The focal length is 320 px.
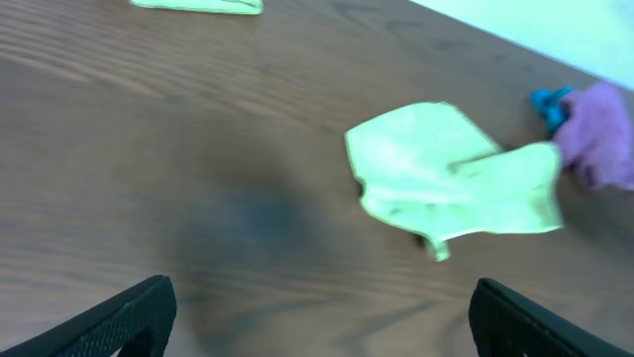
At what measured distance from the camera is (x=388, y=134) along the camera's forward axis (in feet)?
1.26

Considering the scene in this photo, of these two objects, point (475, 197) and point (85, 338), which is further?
point (475, 197)

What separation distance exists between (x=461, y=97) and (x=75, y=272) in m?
0.52

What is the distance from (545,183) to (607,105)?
0.694ft

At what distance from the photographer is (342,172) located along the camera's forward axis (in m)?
0.35

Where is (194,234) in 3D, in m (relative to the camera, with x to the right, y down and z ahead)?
(-0.102, 0.045, 0.263)

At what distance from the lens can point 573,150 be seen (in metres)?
0.52

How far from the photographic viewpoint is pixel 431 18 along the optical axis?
1.903ft

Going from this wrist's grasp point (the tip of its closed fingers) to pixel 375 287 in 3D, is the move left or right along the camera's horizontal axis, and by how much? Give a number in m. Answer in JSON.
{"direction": "right", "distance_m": 0.054}

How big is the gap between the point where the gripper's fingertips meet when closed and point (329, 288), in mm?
201

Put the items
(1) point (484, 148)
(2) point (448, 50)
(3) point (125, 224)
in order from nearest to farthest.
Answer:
1. (3) point (125, 224)
2. (1) point (484, 148)
3. (2) point (448, 50)

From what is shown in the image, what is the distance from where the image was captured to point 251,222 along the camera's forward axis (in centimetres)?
28.5

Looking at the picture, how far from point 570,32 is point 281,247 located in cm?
80.5

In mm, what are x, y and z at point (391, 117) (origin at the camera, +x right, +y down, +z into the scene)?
(91, -78, 408)

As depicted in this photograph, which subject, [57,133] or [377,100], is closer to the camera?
[57,133]

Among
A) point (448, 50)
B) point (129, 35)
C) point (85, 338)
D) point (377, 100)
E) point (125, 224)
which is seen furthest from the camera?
point (448, 50)

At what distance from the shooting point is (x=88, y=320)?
65mm

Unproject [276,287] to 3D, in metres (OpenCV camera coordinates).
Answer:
(-0.036, 0.090, 0.269)

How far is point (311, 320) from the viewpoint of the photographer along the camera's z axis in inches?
10.53

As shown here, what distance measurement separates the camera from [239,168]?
304 millimetres

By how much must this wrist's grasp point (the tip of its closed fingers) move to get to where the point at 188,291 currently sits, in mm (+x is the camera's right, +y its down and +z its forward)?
(-99, 51, 148)

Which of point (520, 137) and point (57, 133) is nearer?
point (57, 133)

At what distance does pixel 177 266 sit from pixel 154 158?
0.318 ft

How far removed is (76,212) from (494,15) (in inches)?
30.23

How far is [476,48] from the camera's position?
0.59 meters

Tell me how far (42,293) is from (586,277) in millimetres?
578

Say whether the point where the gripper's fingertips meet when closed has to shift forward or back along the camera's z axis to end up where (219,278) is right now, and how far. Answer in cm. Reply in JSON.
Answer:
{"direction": "forward", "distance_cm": 16.0}
